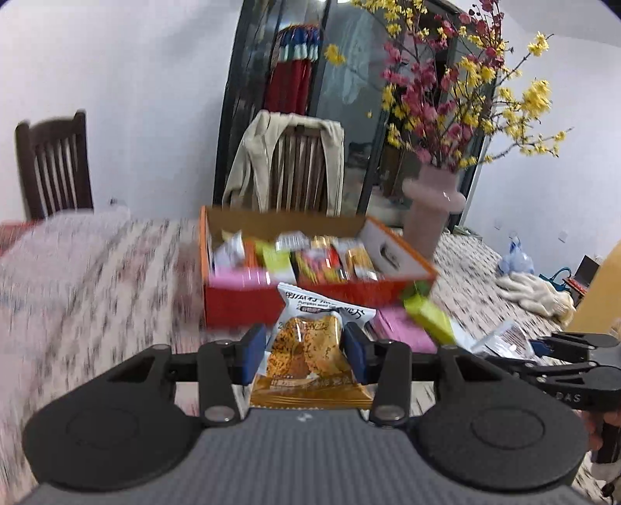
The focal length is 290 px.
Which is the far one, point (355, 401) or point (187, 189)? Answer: Of point (355, 401) and point (187, 189), the more remote from the camera is point (187, 189).
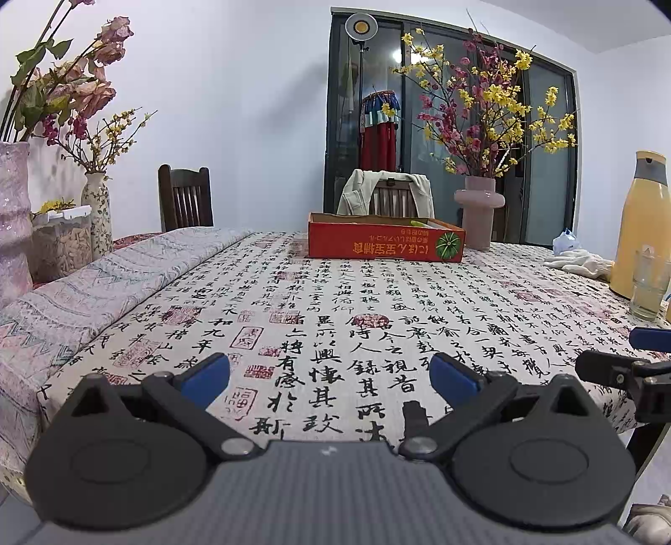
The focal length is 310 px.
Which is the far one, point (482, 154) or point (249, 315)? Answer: Of point (482, 154) and point (249, 315), the more remote from the camera is point (482, 154).
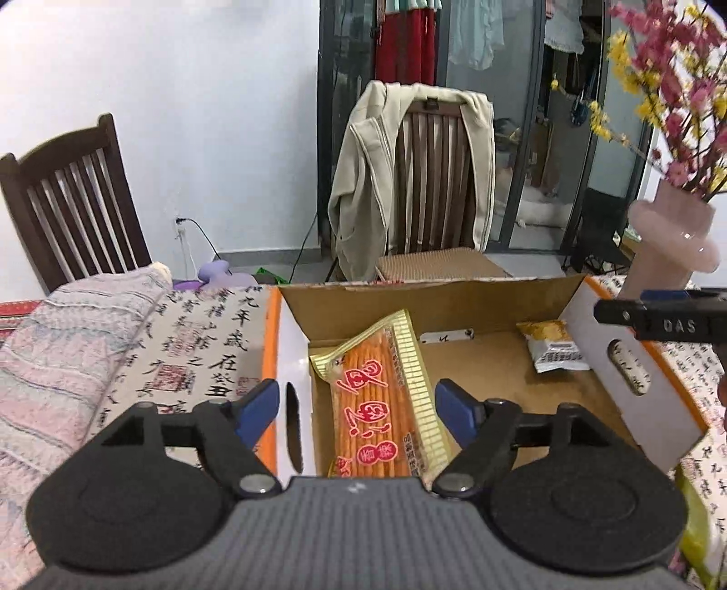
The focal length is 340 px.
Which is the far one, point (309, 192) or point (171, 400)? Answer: Of point (309, 192) and point (171, 400), the more remote from the camera is point (309, 192).
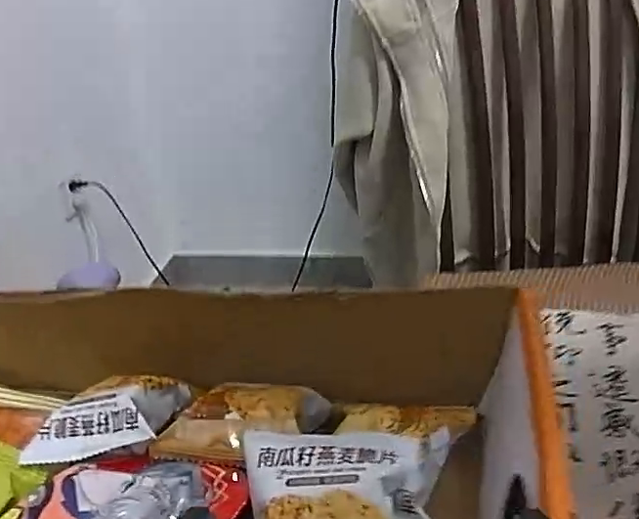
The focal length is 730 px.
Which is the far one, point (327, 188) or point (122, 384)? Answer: Of point (327, 188) and point (122, 384), the more remote from the camera is point (327, 188).
